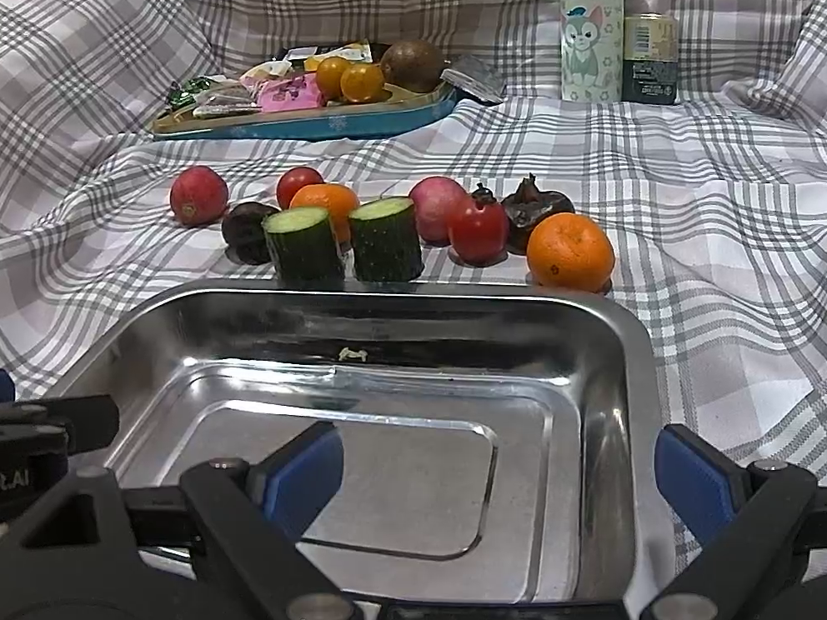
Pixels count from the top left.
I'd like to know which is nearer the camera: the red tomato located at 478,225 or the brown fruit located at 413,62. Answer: the red tomato
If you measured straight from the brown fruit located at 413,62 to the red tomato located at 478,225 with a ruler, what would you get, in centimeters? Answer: 29.4 centimeters
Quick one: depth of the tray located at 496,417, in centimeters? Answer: 25.5 centimeters
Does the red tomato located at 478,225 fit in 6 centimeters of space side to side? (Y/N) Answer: Y
